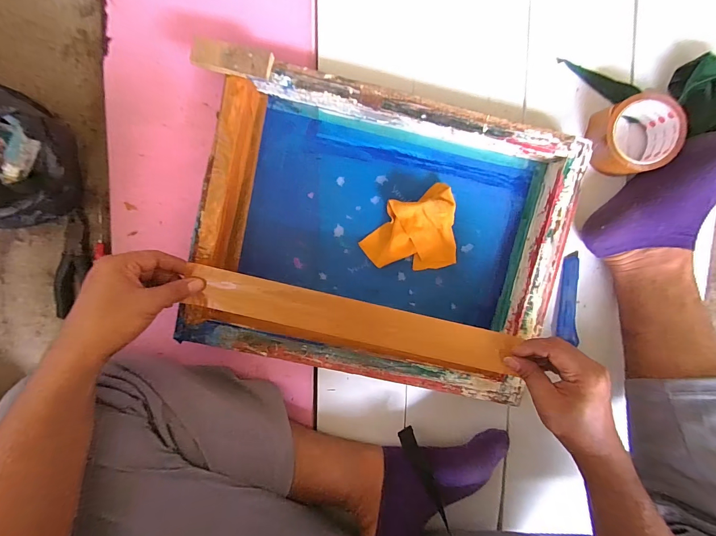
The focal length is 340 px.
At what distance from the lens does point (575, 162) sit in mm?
430

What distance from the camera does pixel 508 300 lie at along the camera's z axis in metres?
0.490

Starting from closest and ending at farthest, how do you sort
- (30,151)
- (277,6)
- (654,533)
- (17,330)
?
(654,533), (30,151), (277,6), (17,330)

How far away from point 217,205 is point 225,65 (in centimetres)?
16.2

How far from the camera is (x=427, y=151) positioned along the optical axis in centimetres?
46.7

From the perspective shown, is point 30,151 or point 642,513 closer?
point 642,513

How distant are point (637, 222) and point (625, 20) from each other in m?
0.275

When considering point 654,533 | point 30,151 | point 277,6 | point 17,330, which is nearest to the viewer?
point 654,533

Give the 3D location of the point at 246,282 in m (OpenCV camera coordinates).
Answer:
(-0.140, 0.018, 0.425)

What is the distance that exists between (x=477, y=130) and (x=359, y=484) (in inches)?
19.48

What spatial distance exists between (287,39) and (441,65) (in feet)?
0.696

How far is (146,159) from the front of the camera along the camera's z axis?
45.5 cm

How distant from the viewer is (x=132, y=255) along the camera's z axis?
34.7cm

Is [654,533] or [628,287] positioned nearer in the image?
[654,533]

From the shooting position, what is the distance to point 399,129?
457mm

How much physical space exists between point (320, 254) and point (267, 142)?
0.553 feet

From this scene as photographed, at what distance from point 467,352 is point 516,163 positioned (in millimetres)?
271

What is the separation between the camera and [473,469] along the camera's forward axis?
0.471m

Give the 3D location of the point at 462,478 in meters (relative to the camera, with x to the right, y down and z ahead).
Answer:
(0.145, 0.294, 0.468)

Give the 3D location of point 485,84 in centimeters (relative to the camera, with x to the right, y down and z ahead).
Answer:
(17.4, -25.1, 45.9)

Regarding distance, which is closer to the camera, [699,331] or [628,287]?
[699,331]

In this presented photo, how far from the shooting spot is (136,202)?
45.3 cm

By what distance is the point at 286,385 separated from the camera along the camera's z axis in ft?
1.642
